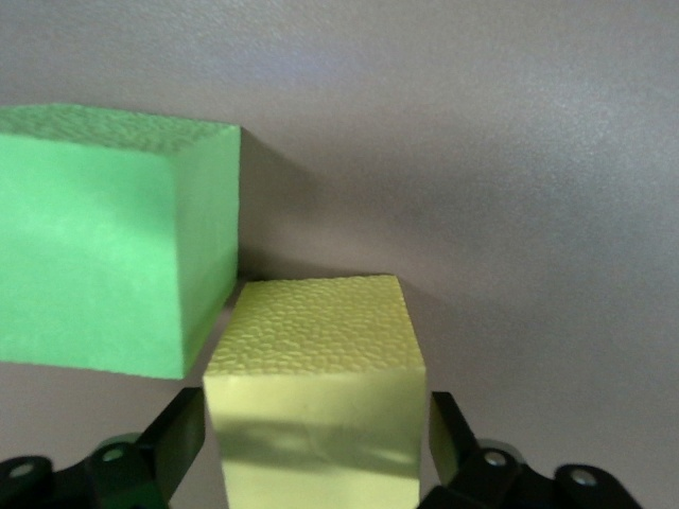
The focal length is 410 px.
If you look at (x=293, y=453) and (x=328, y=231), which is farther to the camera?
(x=328, y=231)

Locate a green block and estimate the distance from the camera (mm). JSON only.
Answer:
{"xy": [101, 256], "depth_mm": 94}

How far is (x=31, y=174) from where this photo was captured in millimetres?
87

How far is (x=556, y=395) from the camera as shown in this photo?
0.19 m

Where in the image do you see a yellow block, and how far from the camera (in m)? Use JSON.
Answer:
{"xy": [314, 371], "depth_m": 0.110}

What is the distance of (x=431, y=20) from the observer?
0.419 ft

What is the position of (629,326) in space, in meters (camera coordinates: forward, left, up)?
(0.173, -0.122, -0.028)

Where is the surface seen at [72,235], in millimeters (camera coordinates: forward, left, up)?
(93, 61, 5)

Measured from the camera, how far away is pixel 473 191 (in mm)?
150

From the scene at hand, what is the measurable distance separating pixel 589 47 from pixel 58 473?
0.650ft

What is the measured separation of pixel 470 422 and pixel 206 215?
0.15 metres

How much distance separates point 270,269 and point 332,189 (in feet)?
0.13

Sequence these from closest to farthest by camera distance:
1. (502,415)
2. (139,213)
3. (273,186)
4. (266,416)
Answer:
(139,213) → (266,416) → (273,186) → (502,415)

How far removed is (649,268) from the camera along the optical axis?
0.533 ft

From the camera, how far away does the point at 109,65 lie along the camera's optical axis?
0.433 feet

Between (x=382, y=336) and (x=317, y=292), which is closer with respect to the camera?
(x=382, y=336)

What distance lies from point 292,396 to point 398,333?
0.04 meters

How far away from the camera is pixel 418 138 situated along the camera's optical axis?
0.14 meters

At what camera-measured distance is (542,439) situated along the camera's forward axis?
0.20 metres
